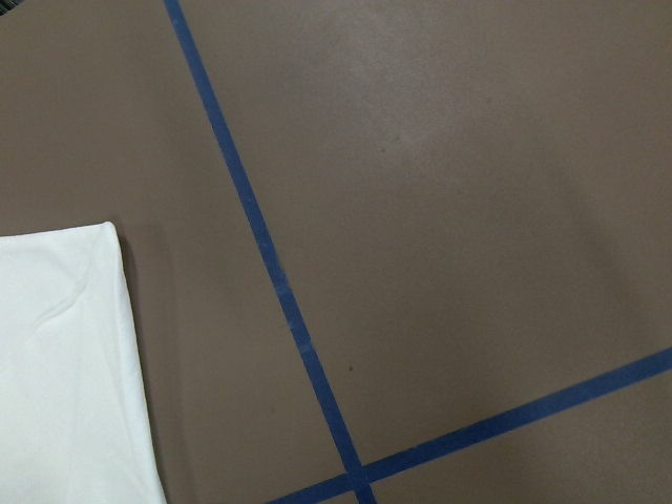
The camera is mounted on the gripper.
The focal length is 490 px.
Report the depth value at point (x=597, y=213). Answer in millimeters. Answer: 262
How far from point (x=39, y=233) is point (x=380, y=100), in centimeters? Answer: 25.5
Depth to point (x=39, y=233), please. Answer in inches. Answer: 13.5
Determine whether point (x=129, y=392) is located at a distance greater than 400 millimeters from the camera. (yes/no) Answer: No
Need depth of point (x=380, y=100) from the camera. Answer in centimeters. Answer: 29.7
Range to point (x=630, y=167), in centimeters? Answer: 26.1
